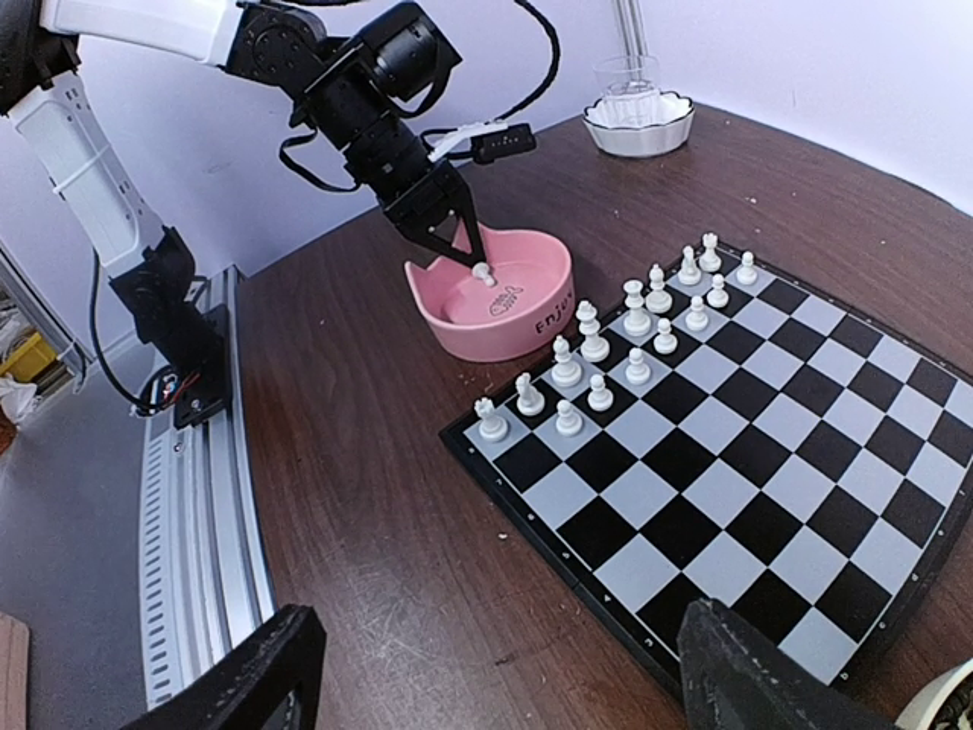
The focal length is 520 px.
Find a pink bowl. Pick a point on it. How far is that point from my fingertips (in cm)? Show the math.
Where the fingertips would meet: pixel (502, 637), depth ≈ 9.2 cm
Pink bowl: pixel (525, 324), depth ≈ 37.8 cm
Forward = object depth - fingertip depth = 37.8 - 9.2 = 28.6 cm
Right of the fingertips ≈ 2.1 cm
Down from the fingertips ≈ -8.1 cm
Total distance = √(forward² + right² + down²) = √(28.6² + 2.1² + (-8.1)²) = 29.8 cm
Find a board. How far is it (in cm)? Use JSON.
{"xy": [730, 457], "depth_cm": 26.6}
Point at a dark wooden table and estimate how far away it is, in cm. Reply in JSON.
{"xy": [380, 502], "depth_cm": 33.1}
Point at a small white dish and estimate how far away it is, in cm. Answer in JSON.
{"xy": [640, 122], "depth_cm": 57.8}
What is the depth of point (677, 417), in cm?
29.6
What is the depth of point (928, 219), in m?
0.370
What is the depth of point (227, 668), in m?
0.065
